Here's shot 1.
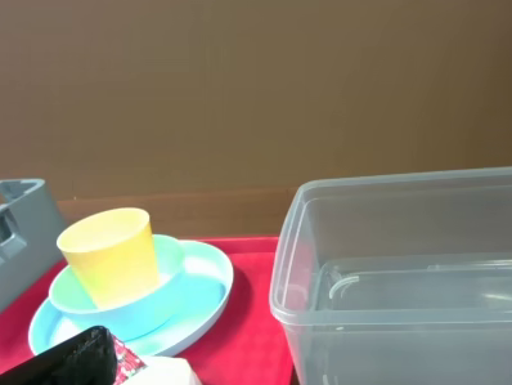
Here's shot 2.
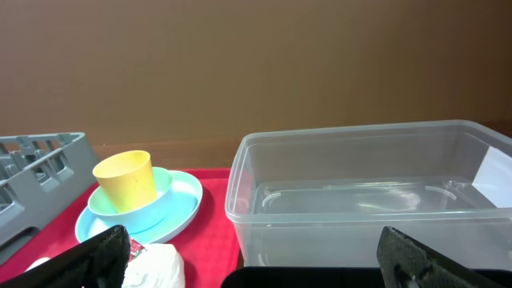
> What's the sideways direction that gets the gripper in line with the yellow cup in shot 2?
Left.
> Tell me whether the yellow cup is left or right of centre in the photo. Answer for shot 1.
Left.
